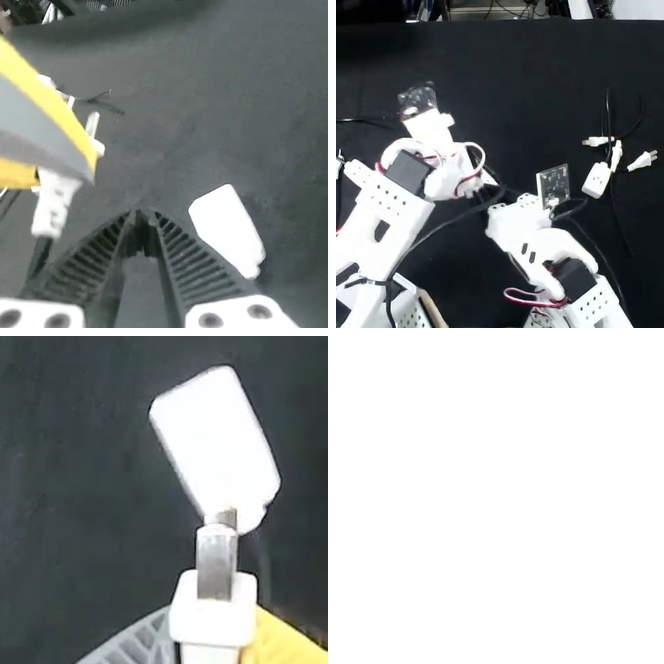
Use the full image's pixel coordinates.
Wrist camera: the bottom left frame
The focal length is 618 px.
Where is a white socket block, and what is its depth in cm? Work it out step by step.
Location: (215, 456)
Endpoints: (185, 382), (256, 525)
Span in pixels = sqrt((256 - 185)**2 + (525 - 382)**2) = 160 px
Physical span ~ 6.1 cm
Distance from the camera = focal length * physical span / span in pixels = 618 * 6.1 / 160 = 23.6 cm
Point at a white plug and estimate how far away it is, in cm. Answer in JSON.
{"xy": [211, 606], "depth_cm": 12.0}
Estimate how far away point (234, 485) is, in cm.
23.0
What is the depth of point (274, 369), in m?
0.246
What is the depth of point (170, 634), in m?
0.116
